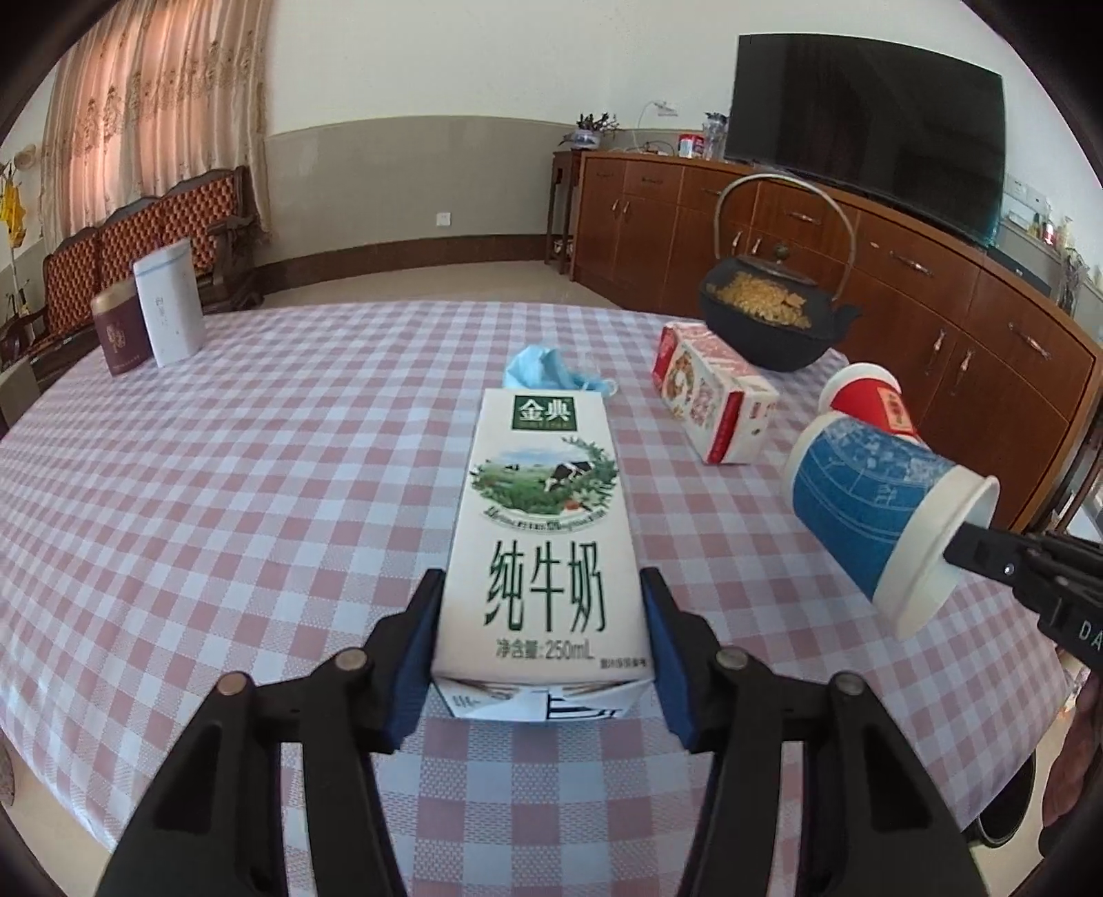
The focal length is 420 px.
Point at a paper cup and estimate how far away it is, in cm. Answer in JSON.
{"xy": [879, 499], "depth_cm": 10.9}
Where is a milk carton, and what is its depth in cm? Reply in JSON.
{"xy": [542, 633], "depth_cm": 9.6}
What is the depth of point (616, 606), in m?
0.103
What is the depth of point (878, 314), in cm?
78.6
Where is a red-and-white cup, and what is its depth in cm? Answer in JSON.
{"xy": [863, 390], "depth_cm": 22.6}
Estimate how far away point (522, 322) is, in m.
0.396
